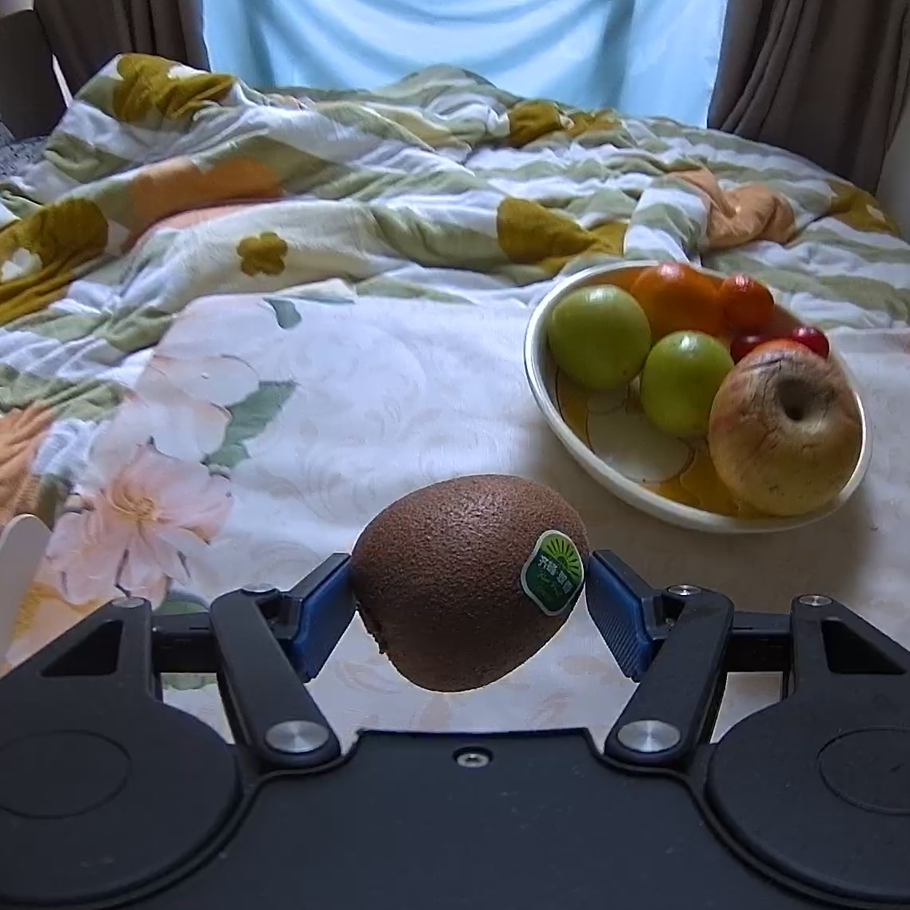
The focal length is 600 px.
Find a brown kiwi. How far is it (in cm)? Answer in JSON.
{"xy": [464, 582], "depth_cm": 11.7}
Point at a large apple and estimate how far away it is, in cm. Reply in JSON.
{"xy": [784, 430], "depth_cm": 21.4}
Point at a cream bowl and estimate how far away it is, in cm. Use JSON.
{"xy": [632, 494], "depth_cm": 24.3}
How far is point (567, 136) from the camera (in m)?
0.988
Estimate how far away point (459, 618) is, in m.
0.116
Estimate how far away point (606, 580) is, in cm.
12.1
